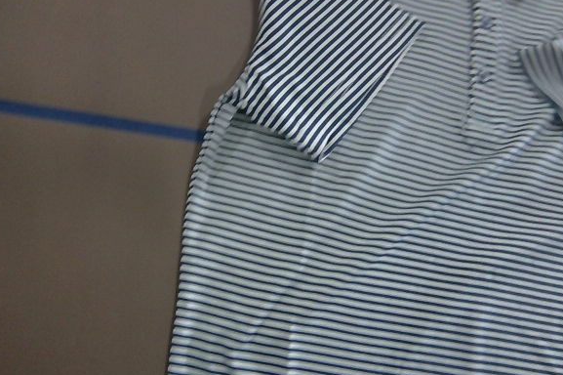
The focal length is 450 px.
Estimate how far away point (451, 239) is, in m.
0.356
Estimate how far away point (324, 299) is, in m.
0.331
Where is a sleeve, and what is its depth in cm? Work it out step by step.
Location: (332, 39)
Edge pixels: (260, 14), (373, 97)
Span in pixels = √((373 - 260)² + (97 - 14)²) = 140 px
Actual span ≈ 11.1 cm
Distance from the camera = focal length · actual span / span in pixels = 450 · 11.1 / 140 = 35.7 cm
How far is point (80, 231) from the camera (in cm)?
31.0
